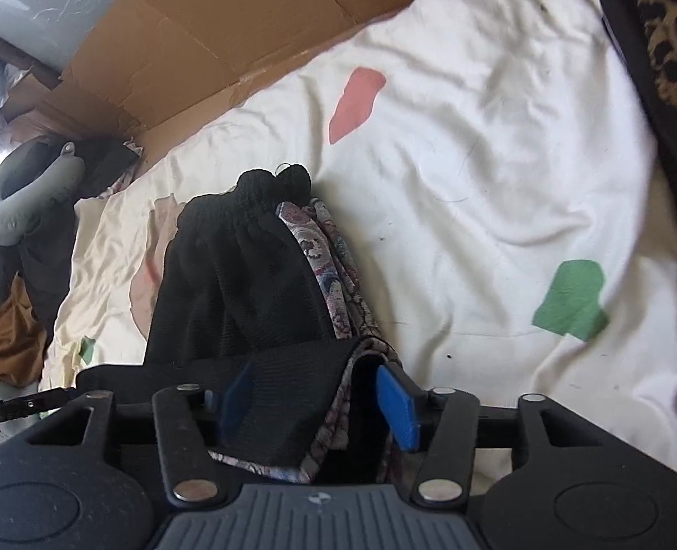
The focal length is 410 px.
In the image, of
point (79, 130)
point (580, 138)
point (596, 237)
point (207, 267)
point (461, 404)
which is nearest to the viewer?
point (461, 404)

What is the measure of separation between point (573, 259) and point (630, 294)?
3.8cm

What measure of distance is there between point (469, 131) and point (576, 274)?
12.1cm

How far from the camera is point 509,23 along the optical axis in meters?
0.25

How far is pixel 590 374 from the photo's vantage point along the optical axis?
16.9 cm

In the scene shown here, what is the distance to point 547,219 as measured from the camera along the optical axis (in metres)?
0.20

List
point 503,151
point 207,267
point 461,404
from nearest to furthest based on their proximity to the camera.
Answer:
1. point 461,404
2. point 503,151
3. point 207,267

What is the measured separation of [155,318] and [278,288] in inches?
6.58

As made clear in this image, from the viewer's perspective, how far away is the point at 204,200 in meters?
0.34

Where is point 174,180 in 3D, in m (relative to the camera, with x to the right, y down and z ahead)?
(-0.208, -0.120, 0.496)

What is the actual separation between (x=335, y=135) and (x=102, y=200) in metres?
0.49

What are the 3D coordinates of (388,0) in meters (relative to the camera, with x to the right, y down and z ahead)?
(0.055, -0.284, 0.365)

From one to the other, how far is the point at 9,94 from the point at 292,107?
65.1cm

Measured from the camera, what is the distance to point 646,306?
151 millimetres

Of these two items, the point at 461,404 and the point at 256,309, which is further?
the point at 256,309

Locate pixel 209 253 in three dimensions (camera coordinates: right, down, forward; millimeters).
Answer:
(-96, -16, 306)

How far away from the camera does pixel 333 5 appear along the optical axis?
0.39 metres

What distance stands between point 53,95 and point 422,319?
793 mm

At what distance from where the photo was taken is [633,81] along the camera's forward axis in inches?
7.06

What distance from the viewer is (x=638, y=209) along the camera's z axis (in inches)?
5.94

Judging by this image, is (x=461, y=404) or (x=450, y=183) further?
(x=450, y=183)

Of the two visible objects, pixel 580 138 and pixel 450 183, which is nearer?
pixel 580 138

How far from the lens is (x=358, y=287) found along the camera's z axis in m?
0.26
